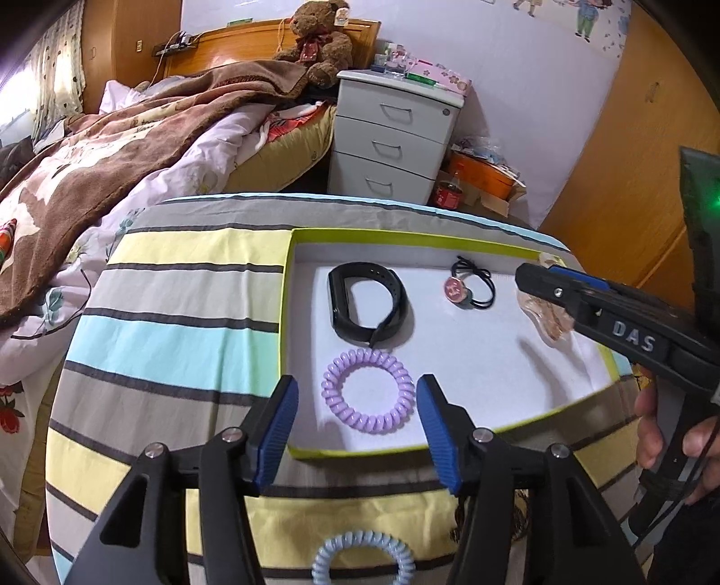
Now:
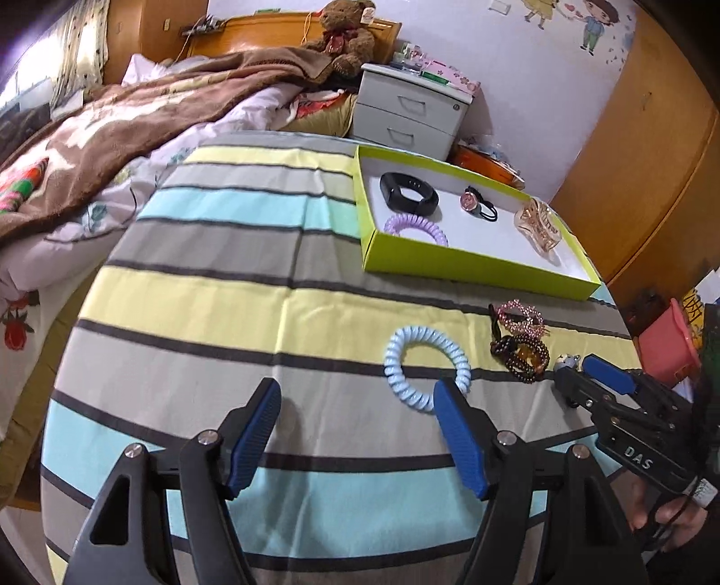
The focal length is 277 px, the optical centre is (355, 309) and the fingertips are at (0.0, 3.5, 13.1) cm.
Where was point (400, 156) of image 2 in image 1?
[354, 233]
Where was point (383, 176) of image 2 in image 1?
[331, 274]
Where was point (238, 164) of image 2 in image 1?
[158, 266]
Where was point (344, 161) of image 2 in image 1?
[285, 242]
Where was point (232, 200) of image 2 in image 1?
[146, 340]
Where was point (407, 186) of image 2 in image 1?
[368, 276]
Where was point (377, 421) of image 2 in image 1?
out of view
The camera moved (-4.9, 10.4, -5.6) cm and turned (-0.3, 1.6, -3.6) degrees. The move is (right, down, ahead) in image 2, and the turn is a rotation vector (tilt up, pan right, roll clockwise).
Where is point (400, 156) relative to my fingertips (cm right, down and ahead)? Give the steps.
Same point in image 1: (354, 233)
Lens distortion: too large to triangulate
Depth by eye: about 25.7 cm
Right of the camera: about 4.7 cm
Down from the camera: about -16.1 cm
Offset = (right, down, depth) - fingertips = (4.7, -16.1, 25.7) - (0.0, 3.5, 13.1) = (4.7, -19.6, 12.6) cm
Between the fingers? no
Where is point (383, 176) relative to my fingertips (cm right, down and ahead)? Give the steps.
Same point in image 1: (331, 274)
Lens distortion: too large to triangulate
Depth by eye: about 24.5 cm
Right of the camera: about 2.7 cm
Down from the camera: about -12.9 cm
Offset = (right, down, depth) - fingertips = (2.7, -12.9, 24.5) - (0.0, 3.5, 13.1) = (2.7, -16.4, 11.4) cm
Between the fingers? no
